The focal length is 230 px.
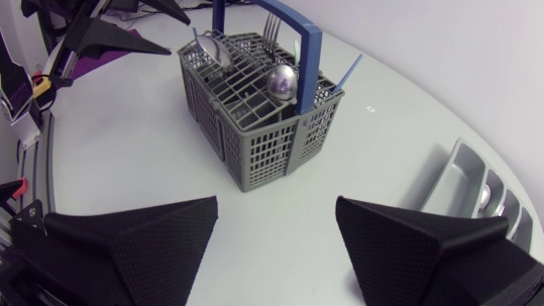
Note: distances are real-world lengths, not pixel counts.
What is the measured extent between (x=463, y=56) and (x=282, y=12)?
0.567 m

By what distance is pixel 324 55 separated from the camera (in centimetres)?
59.9

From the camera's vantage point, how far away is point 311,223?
284 millimetres

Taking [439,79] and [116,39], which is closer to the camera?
[116,39]

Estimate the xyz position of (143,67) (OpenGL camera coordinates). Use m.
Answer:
(-0.335, 0.218, -0.499)

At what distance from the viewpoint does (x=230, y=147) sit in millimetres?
266

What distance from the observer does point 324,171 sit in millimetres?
340

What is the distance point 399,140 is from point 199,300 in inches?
16.69

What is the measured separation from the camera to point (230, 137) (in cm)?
25.0

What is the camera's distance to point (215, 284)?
225mm

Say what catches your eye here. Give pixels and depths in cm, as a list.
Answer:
- basket [263,109]: 22.0 cm
- spoon [282,77]: 20.2 cm
- organizer [469,191]: 30.4 cm

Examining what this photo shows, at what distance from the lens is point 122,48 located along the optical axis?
0.138 meters

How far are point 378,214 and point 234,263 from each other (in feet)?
0.723

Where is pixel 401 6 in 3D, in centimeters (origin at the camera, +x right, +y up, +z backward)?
(37.0, 41.8, -48.3)

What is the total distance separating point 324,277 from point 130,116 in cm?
42.3

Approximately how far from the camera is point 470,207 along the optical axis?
0.259 m

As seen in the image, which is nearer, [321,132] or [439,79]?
[321,132]

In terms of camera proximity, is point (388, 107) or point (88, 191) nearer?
point (88, 191)
